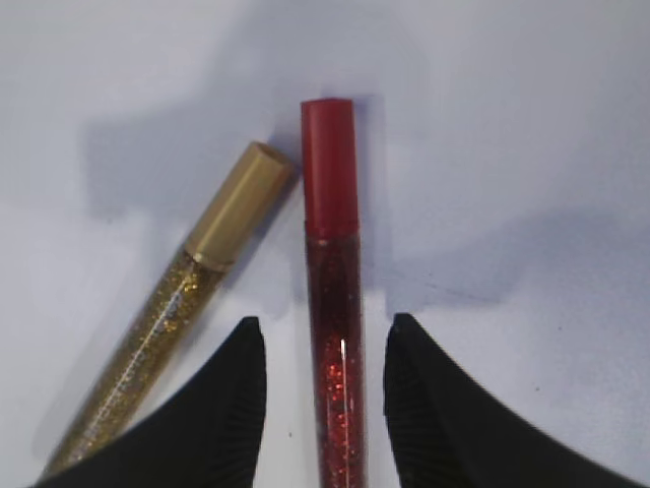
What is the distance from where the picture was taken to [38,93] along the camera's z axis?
0.422 ft

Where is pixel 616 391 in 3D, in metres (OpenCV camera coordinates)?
(0.081, 0.047, 0.141)

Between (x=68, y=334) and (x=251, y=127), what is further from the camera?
(x=68, y=334)

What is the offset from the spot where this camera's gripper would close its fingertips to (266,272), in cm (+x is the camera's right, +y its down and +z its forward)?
(-1.6, -1.2, 1.6)

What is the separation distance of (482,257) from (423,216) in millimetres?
20

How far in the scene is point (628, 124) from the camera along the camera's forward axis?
120mm

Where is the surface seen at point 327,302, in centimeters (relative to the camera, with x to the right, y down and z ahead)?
(0.0, 2.0, 12.8)

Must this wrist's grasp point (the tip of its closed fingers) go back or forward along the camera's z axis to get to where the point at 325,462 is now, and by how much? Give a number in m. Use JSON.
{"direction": "forward", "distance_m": 0.022}

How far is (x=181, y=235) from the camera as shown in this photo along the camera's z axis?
0.137 meters

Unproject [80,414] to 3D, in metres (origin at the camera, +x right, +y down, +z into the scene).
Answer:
(-0.071, 0.055, 0.145)

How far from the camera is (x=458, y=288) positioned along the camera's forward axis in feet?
0.445

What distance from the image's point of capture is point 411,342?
4.00 inches

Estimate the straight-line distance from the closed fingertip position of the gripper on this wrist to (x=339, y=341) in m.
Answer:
0.012

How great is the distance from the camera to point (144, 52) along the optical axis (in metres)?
0.124

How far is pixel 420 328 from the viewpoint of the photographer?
10.9 cm

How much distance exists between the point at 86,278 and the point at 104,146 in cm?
3.9

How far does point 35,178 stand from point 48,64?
0.100 ft

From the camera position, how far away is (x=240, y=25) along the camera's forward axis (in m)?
0.120

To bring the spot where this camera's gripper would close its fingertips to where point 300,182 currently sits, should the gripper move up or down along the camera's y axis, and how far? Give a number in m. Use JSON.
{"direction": "up", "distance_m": 0.036}

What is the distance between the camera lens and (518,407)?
145 mm

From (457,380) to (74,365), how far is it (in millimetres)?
119

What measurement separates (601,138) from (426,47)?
4.8 cm

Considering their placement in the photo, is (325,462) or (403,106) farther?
(325,462)

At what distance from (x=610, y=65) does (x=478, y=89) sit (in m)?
0.030
